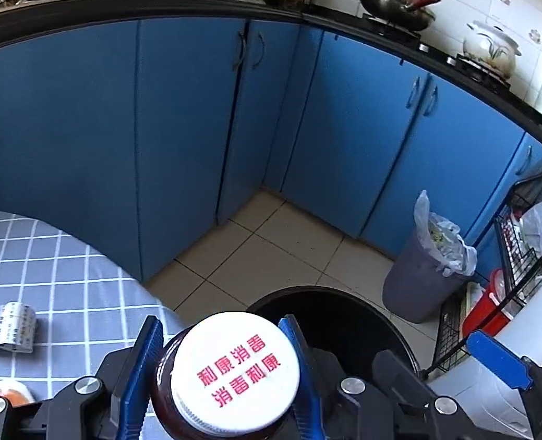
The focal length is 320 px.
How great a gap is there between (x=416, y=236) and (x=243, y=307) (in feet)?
1.950

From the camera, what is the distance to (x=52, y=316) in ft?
0.580

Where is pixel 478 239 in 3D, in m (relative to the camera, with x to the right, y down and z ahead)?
(0.750, 0.049, 0.983)

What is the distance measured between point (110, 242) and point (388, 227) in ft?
3.256

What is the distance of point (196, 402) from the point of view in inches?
2.47

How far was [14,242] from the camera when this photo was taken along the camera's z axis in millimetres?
211

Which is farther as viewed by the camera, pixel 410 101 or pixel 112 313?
pixel 410 101

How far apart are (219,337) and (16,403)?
0.499ft

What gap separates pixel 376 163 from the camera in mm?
1108

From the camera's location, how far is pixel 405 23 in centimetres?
100.1

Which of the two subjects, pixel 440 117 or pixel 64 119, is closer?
pixel 64 119

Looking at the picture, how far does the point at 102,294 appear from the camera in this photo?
8.00 inches

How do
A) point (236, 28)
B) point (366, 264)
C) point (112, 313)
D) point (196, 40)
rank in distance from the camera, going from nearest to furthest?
1. point (112, 313)
2. point (196, 40)
3. point (236, 28)
4. point (366, 264)

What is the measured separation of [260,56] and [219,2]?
0.245 m

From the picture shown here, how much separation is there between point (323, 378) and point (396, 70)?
1.062 m

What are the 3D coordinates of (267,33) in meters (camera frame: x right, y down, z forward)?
(0.009, -0.529, 0.807)

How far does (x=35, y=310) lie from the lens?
175 mm

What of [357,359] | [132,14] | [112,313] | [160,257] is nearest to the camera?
[112,313]

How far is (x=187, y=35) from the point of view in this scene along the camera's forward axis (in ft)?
1.844

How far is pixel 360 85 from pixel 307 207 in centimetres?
56.3

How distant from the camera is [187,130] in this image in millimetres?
732

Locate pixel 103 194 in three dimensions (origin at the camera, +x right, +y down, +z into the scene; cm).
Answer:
(-32.4, -5.6, 56.7)

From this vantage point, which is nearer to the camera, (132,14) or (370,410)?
(370,410)
